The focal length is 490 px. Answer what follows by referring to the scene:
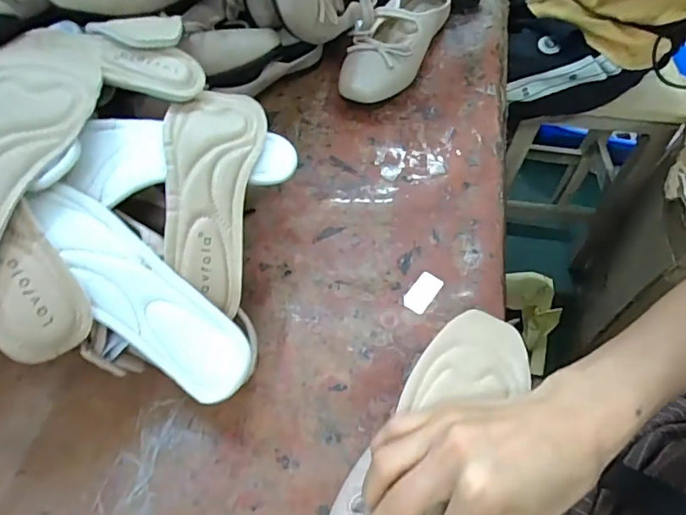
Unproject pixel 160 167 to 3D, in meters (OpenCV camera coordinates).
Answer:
(-0.132, -0.065, 0.357)

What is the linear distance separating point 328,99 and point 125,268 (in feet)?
1.08

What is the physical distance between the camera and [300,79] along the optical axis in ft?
1.95

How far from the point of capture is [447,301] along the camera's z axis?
1.399 feet

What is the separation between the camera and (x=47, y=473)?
0.34 m

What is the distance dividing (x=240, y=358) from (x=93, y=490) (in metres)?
0.14

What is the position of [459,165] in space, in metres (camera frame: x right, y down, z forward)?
(0.122, -0.096, 0.517)

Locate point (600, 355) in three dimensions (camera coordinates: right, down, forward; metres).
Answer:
(0.159, 0.060, 0.305)

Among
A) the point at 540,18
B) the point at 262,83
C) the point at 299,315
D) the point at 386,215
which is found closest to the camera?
the point at 299,315

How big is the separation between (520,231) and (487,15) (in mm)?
797

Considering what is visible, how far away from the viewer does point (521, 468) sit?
0.810 ft

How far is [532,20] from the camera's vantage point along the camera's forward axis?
2.683ft

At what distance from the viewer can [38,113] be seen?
0.33 meters

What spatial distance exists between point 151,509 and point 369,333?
19.9 centimetres

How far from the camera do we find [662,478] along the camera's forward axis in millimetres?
348

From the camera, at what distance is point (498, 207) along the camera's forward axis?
492 millimetres

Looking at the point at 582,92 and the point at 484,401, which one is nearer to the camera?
the point at 484,401

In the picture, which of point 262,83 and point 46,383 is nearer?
point 46,383

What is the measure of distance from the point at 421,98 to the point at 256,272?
301 millimetres

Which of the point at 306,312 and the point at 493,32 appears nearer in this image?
the point at 306,312

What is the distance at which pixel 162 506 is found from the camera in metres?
0.33

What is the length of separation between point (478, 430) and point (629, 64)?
0.75 m

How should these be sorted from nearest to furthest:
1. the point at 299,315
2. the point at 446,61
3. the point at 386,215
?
the point at 299,315 → the point at 386,215 → the point at 446,61
